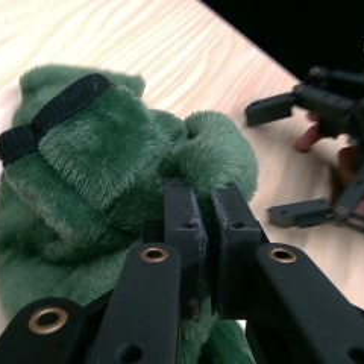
Q: For this photo, is the spot at pixel <38, 74> or the green cloth at <98, 173> closer to the camera? Answer in a sentence.
A: The green cloth at <98, 173> is closer.
Q: The black strap at <52, 120> and the spot at pixel <340, 79>: which is further from the camera? Answer in a sentence.
A: That's the spot at pixel <340, 79>.
Q: Straight-line distance, the green cloth at <98, 173> to the spot at pixel <20, 134>? I need it in cm. Answer in a sentence.
A: The distance is about 3.3 centimeters.
